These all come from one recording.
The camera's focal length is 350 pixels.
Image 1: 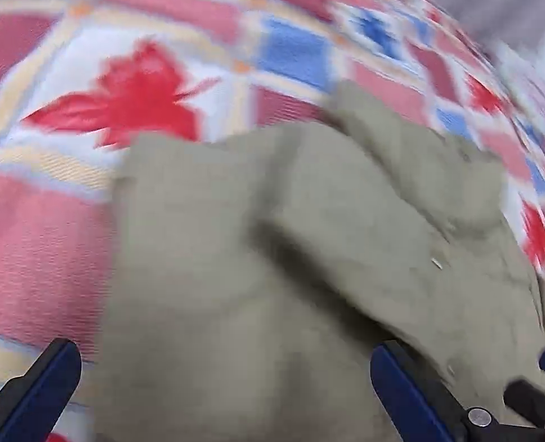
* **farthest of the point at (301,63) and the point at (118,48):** The point at (301,63)
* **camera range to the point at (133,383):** 5.3 in
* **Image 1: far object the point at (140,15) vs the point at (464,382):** The point at (140,15)
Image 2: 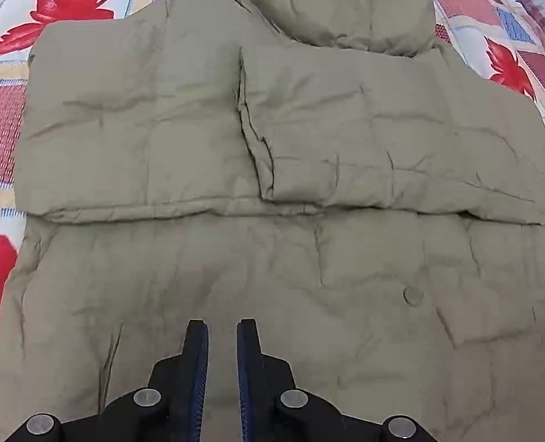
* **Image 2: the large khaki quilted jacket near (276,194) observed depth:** 8.9 in
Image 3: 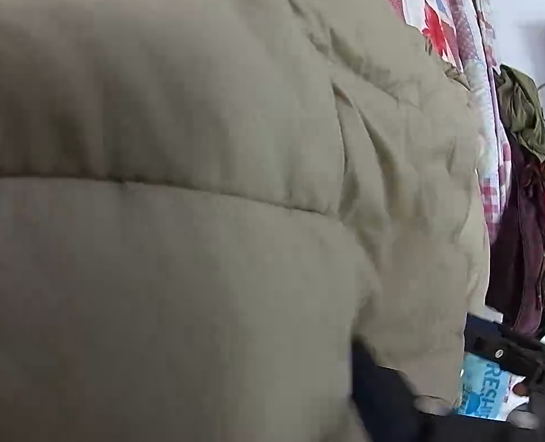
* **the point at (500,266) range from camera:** 26.6 in
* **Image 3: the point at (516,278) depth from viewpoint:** 25.7 in
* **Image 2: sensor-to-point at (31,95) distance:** 7.7 in
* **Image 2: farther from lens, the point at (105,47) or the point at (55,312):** The point at (105,47)
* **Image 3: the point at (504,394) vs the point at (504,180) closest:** The point at (504,180)
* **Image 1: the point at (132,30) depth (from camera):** 10.6 in
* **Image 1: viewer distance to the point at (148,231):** 6.8 in
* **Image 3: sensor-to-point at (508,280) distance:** 26.0 in
